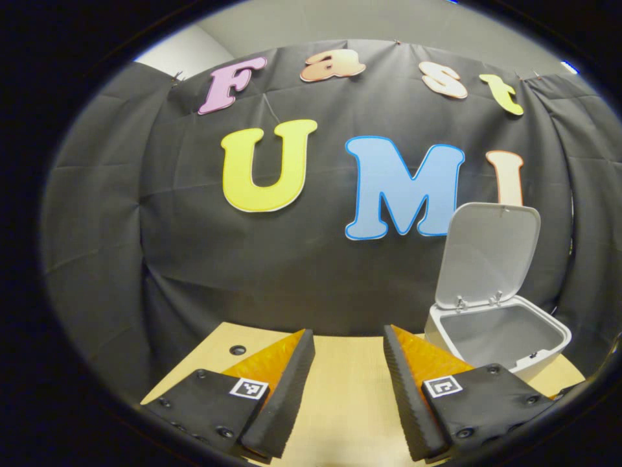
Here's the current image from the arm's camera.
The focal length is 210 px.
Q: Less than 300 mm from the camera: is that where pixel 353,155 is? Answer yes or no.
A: No
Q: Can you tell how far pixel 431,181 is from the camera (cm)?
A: 46.9 cm
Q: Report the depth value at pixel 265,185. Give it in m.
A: 0.586 m
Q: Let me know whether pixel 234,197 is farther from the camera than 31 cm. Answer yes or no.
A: Yes
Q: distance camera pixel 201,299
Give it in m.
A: 0.727 m
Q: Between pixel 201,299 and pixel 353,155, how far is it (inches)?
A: 31.8 in
